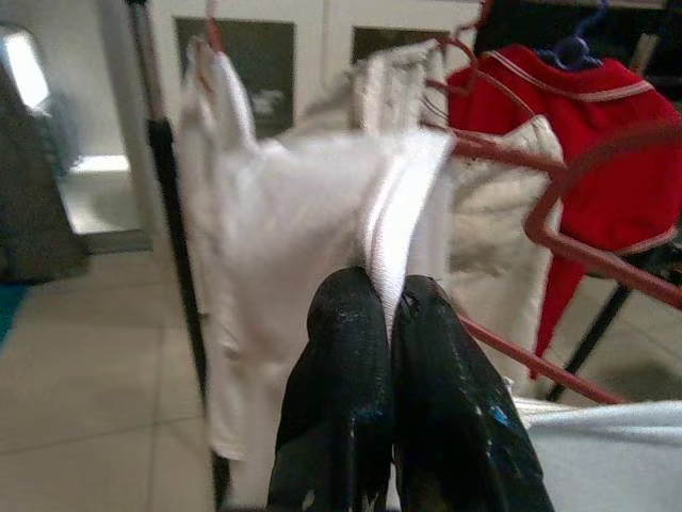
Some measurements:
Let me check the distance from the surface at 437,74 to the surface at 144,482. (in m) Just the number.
0.920
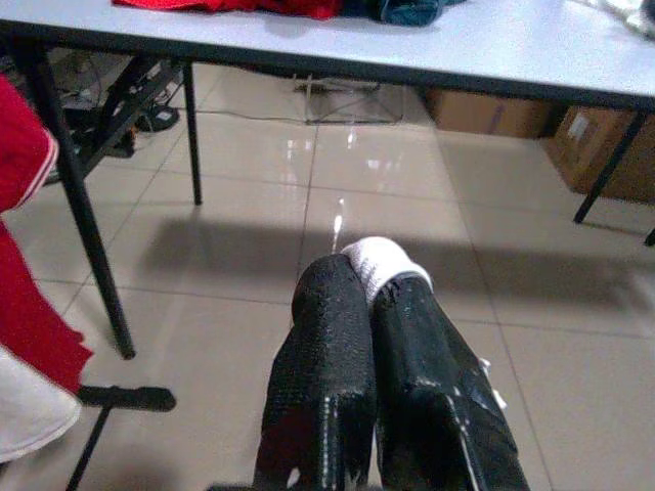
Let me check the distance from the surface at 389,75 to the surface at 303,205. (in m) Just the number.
0.892
